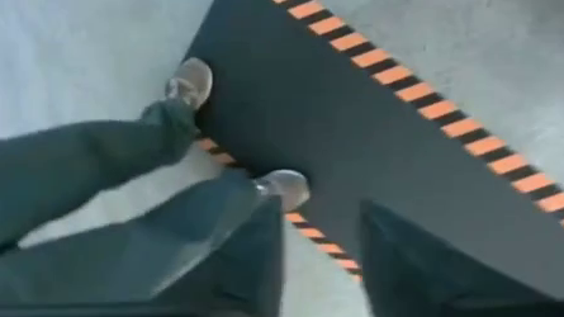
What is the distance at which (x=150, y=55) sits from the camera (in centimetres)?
114.2

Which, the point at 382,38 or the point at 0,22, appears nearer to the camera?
the point at 382,38

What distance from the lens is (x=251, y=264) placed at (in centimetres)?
6.8

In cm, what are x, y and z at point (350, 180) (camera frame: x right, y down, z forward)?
(15.8, 5.0, 95.2)

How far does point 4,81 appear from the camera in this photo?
4.603 ft

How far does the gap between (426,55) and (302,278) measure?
2.145 feet

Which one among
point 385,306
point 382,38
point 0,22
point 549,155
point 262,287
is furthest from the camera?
point 0,22

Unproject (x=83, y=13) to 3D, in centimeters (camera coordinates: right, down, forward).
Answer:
(-58.2, -42.5, 119.1)

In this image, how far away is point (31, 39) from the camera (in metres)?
1.304

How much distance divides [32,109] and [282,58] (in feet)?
3.081

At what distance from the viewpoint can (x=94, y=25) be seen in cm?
118.8

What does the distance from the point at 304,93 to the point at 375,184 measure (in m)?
0.266

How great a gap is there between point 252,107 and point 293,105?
0.375 ft

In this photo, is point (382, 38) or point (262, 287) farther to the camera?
point (382, 38)

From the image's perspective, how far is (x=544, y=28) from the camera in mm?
592

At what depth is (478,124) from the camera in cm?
67.6

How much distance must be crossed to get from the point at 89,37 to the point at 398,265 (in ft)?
4.366

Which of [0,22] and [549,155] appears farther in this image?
[0,22]

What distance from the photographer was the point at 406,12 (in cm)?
75.2

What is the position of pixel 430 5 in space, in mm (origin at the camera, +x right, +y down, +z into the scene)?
(253, -261, 686)

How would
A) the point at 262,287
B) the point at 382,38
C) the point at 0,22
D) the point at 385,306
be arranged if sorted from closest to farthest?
the point at 262,287, the point at 385,306, the point at 382,38, the point at 0,22

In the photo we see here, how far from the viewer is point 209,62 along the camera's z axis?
1.059 m

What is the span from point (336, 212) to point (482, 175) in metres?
0.375
